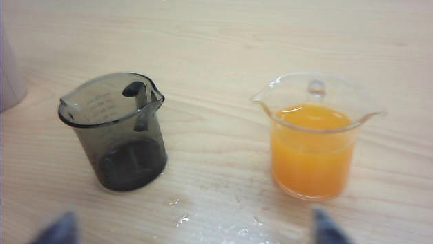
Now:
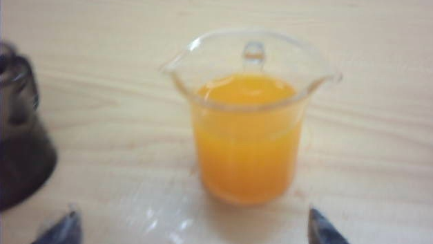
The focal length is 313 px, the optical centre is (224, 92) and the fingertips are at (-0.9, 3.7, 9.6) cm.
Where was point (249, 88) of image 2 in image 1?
[313, 115]
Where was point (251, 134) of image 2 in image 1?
[316, 149]
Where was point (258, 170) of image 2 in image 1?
[319, 175]
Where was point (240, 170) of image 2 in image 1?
[305, 174]
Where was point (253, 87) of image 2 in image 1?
[316, 114]
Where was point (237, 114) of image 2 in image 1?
[306, 134]
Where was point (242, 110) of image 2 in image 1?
[310, 131]
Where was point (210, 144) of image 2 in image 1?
[284, 153]
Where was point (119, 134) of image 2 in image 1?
[208, 142]
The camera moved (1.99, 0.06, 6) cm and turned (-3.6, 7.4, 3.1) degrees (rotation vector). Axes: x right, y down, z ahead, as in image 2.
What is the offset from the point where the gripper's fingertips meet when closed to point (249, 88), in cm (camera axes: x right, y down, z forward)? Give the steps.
Match in image 1: (313, 115)
Lens distortion: small
With the camera's turn undone = (313, 115) rotated by (3.6, -7.4, -3.1) degrees = (271, 91)
Shift in x = 271 - 249 = 22 px
Pixels from centre = 271 - 224 = 47 px
Depth = (focal length * move right - pixels from centre * move ahead) / shift = (313 * 1.99 - 47 * 6) / 22 = (622.87 - 282) / 22 = 340.87 / 22 = 15.5 cm
Right of the camera = (x - centre x) * depth / focal length = (249 - 224) * 15.5 / 313 = 1.2 cm
Down from the camera = (y - centre y) * depth / focal length = (88 - 92) * 15.5 / 313 = -0.2 cm
Offset = (right, down, depth) - fingertips = (1.2, -0.2, 15.5) - (-0.9, 3.7, 9.6) = (2.1, -3.9, 5.9) cm
Between the fingers? no
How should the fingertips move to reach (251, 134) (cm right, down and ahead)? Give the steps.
Match in image 1: (316, 149)
Lens distortion: small
With the camera's turn undone = (316, 149) rotated by (3.6, -7.4, -3.1) degrees = (275, 124)
Shift in x = 275 - 251 = 24 px
Pixels from centre = 275 - 224 = 51 px
Depth = (focal length * move right - pixels from centre * move ahead) / shift = (313 * 1.99 - 51 * 6) / 24 = (622.87 - 306) / 24 = 316.87 / 24 = 13.2 cm
Right of the camera = (x - centre x) * depth / focal length = (251 - 224) * 13.2 / 313 = 1.1 cm
Down from the camera = (y - centre y) * depth / focal length = (134 - 92) * 13.2 / 313 = 1.8 cm
Offset = (right, down, depth) - fingertips = (1.1, 1.8, 13.2) - (-0.9, 3.7, 9.6) = (2.0, -1.9, 3.6) cm
Between the fingers? no
